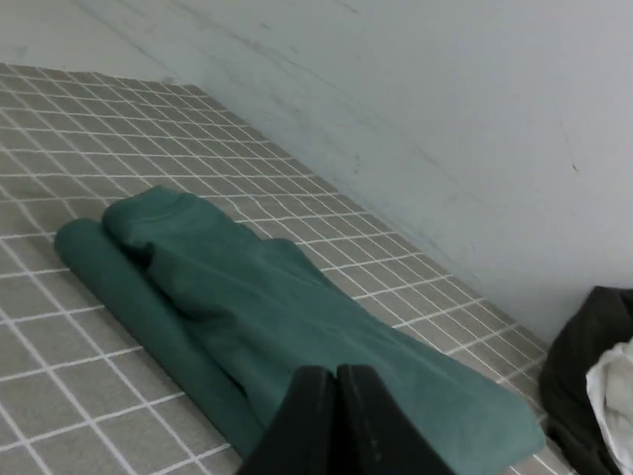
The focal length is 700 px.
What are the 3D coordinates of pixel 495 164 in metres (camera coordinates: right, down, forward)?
(0.204, -0.083, 0.793)

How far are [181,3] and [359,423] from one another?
3.748ft

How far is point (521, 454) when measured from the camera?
19.24 inches

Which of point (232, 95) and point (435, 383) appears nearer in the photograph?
point (435, 383)

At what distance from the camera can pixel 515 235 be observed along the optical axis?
0.79 metres

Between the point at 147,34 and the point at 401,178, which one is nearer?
the point at 401,178

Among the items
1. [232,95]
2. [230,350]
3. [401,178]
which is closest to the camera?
[230,350]

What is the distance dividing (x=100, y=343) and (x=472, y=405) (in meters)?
0.25

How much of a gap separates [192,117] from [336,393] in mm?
926

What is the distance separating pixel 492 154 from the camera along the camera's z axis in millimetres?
794

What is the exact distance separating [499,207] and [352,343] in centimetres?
37.1

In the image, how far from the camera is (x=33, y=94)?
0.82 meters

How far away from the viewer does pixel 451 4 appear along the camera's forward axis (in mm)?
804

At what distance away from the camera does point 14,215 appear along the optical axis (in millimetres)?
564

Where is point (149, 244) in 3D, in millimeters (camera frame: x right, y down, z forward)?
(-121, 5, 506)

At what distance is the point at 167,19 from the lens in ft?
3.82

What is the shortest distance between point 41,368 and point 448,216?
541mm

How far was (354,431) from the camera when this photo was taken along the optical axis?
0.302 feet

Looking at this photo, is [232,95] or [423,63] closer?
[423,63]

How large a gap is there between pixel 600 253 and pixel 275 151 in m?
0.47

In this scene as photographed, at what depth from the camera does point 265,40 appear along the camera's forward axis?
3.350ft

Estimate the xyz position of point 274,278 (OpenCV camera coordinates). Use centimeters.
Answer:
(-3.3, 3.2, 54.8)

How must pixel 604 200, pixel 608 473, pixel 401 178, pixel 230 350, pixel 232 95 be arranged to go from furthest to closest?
pixel 232 95 > pixel 401 178 > pixel 604 200 > pixel 608 473 > pixel 230 350
